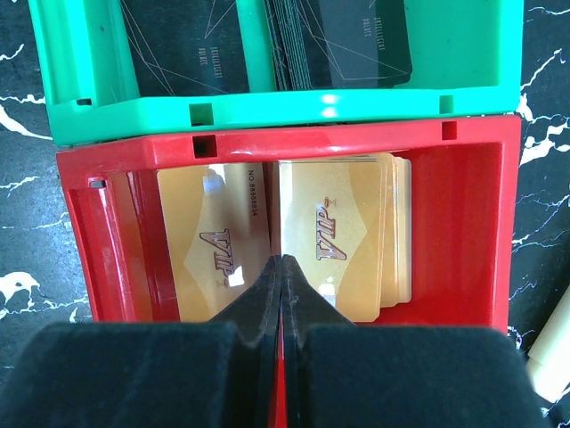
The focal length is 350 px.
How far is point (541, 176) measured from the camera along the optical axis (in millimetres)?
248

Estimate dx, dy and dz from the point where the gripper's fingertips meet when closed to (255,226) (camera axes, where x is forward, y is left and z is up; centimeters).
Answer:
(3.2, 1.4, 1.5)

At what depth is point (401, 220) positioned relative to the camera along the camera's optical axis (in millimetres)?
196

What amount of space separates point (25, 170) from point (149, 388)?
0.177 meters

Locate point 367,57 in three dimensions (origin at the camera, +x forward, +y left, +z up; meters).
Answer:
(0.167, -0.039, 0.077)

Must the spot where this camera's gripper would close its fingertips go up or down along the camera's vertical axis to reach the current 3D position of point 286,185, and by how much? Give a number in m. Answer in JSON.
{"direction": "up", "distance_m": 0.035}

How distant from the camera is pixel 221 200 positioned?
174 mm

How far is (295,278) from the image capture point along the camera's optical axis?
0.377 ft

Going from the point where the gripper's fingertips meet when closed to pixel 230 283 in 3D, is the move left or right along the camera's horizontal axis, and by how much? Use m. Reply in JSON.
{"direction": "left", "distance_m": 0.028}

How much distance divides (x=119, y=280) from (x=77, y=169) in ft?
0.150

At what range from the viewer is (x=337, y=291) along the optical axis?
185mm

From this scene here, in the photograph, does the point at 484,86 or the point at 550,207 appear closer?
the point at 484,86

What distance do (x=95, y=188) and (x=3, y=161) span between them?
0.068 metres

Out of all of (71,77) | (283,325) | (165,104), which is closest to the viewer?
(283,325)

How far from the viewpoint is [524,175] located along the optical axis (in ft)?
0.798

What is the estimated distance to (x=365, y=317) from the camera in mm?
191

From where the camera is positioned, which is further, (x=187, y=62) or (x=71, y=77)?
(x=187, y=62)

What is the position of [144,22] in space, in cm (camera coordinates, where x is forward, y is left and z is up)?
(16.4, 6.7, 9.2)

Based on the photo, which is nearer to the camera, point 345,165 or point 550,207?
point 345,165

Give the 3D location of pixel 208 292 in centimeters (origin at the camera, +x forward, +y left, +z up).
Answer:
(18.4, 4.0, -3.9)

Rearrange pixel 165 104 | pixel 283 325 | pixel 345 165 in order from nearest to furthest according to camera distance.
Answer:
1. pixel 283 325
2. pixel 165 104
3. pixel 345 165

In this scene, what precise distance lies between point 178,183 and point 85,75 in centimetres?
5.9

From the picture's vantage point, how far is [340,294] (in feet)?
0.608

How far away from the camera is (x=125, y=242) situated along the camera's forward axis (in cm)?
14.0

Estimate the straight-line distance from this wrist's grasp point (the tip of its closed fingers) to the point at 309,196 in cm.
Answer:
3.8
